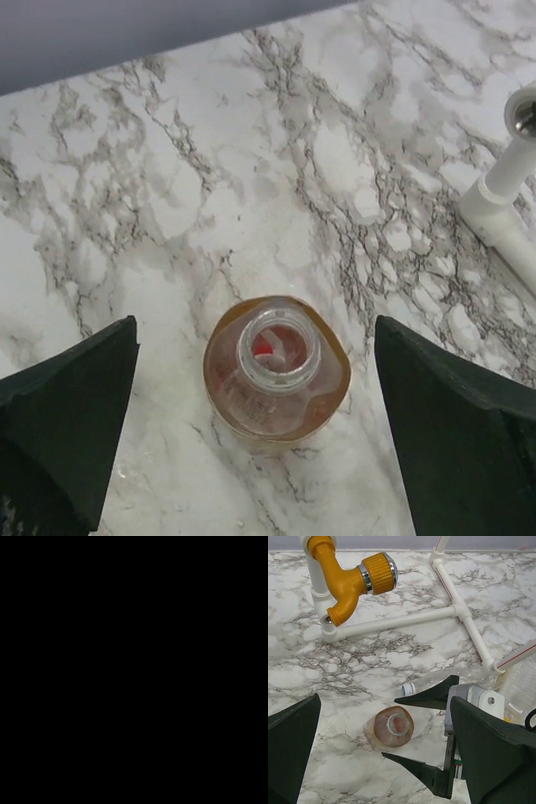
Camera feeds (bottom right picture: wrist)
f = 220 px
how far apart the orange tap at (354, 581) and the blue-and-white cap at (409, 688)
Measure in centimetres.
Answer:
30.7 centimetres
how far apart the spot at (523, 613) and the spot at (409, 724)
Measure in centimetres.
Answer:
58.7 centimetres
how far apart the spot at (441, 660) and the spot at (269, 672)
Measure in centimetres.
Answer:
40.0 centimetres
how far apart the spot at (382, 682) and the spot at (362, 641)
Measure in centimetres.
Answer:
11.3 centimetres
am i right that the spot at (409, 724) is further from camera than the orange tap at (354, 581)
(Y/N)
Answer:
Y
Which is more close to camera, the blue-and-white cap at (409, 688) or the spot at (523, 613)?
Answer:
The blue-and-white cap at (409, 688)
